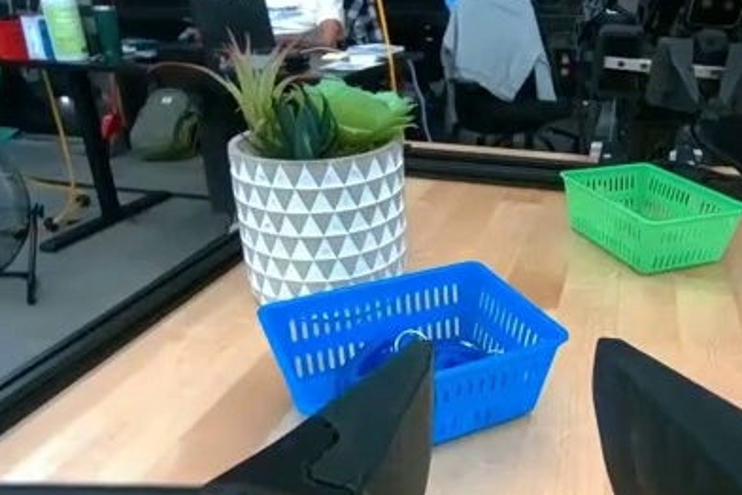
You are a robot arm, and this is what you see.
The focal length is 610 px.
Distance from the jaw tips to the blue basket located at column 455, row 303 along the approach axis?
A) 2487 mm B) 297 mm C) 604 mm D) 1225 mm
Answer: B
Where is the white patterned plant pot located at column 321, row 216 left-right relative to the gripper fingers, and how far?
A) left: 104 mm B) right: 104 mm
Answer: A
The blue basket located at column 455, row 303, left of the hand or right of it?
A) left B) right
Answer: A
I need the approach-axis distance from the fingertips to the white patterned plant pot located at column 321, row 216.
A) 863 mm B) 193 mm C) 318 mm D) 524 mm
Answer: C
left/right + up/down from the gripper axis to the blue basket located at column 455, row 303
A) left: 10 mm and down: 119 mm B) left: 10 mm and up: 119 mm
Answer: A
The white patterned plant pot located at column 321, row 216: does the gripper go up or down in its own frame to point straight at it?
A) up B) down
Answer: B
